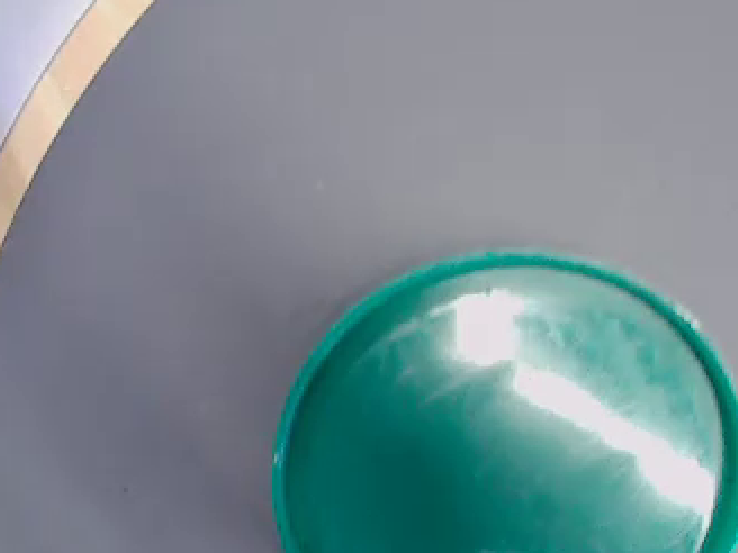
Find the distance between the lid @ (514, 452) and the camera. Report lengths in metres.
approx. 0.103 metres
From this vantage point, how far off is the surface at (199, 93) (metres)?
approx. 0.123 metres
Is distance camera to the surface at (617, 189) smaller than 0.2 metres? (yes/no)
yes
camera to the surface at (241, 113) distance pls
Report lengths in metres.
approx. 0.120 metres
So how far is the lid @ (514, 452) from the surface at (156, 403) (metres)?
approx. 0.073 metres
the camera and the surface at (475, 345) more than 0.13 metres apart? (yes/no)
no
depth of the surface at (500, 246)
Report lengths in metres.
approx. 0.109 metres
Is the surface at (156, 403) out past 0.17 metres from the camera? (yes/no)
no
